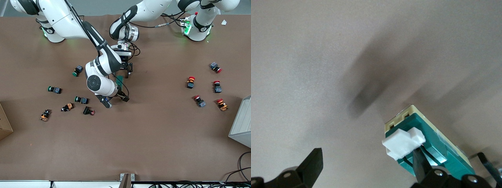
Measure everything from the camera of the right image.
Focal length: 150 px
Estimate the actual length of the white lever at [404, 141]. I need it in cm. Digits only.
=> 3.9
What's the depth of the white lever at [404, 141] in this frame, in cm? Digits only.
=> 13.6
